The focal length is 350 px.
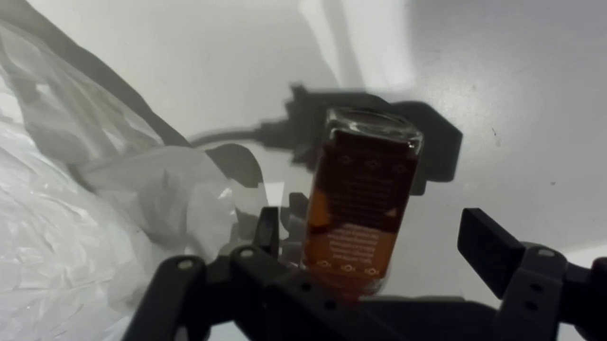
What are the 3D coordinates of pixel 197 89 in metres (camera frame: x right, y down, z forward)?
(-0.057, -0.045, 0.186)

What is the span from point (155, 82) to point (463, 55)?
0.158m

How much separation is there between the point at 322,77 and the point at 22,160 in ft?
0.551

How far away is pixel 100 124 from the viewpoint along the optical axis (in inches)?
6.24

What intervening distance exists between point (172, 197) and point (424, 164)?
134 millimetres

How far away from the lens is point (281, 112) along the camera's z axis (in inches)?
7.41

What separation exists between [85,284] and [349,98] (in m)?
0.212

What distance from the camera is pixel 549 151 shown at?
18.6cm

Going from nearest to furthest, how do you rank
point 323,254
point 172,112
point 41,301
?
1. point 323,254
2. point 172,112
3. point 41,301

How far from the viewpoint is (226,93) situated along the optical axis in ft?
0.611

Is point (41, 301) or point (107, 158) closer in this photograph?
point (107, 158)

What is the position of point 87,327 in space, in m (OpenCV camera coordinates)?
(-0.151, 0.108, 0.243)

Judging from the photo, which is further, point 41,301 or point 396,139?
point 41,301

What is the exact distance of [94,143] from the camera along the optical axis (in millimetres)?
155

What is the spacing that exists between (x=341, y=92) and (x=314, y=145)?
0.032m

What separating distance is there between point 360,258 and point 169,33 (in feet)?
0.482

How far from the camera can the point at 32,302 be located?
24.3 cm

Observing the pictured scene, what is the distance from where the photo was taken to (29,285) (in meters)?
0.238

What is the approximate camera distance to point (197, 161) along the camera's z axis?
0.554ft

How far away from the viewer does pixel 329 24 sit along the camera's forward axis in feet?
0.552

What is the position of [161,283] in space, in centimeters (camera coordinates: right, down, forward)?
(-4.1, 3.2, 10.0)

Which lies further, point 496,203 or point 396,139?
point 496,203

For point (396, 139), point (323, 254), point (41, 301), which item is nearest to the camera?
point (396, 139)
